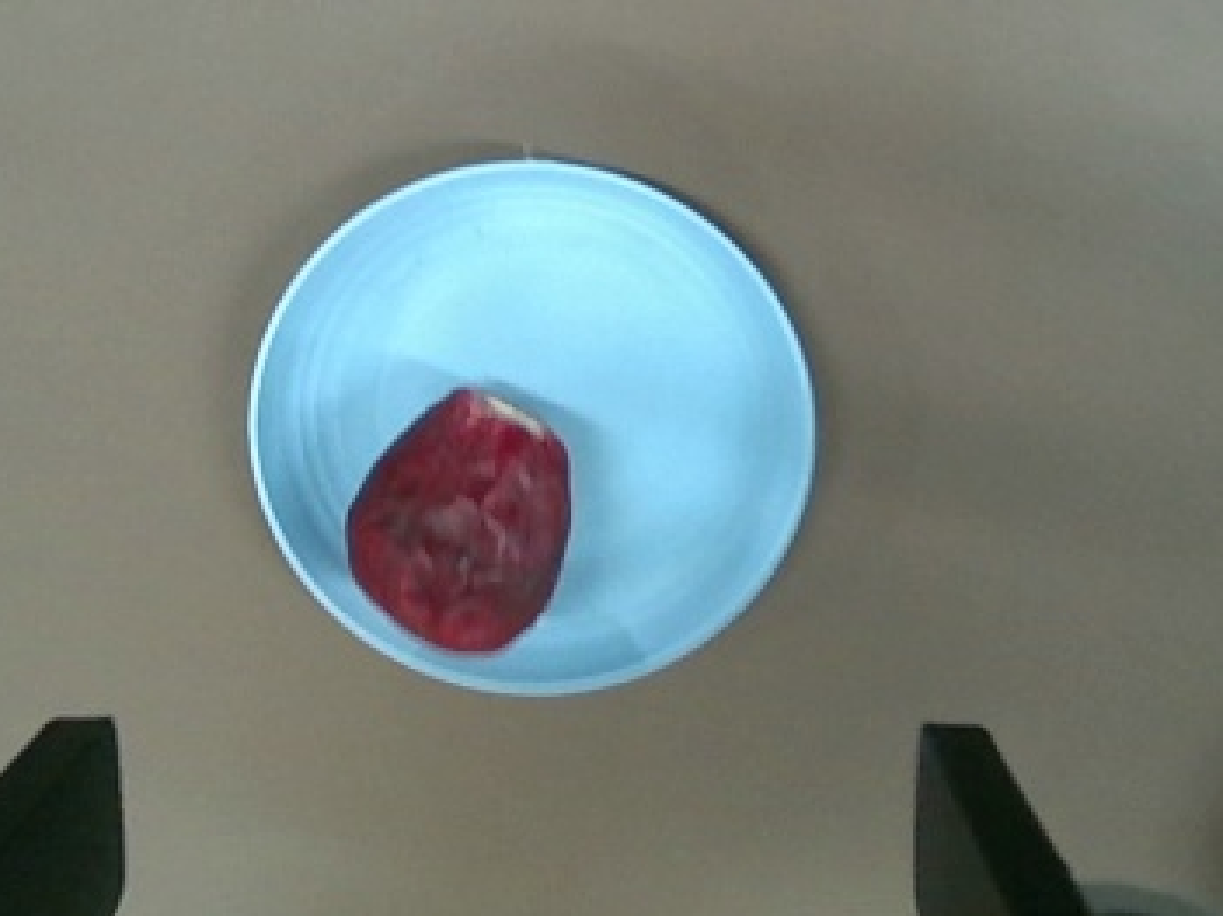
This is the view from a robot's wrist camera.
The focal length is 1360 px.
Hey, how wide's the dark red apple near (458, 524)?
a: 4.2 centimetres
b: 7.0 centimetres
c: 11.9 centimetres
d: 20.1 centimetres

b

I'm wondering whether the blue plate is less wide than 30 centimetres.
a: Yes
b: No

a

